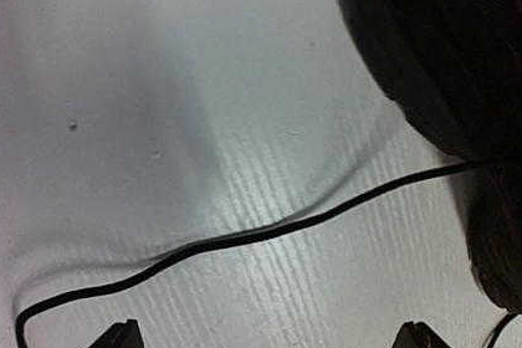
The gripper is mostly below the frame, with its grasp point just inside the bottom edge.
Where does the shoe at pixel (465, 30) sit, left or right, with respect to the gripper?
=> right
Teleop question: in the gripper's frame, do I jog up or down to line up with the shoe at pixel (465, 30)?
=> up
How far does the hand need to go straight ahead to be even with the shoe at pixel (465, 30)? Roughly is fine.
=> 9 centimeters
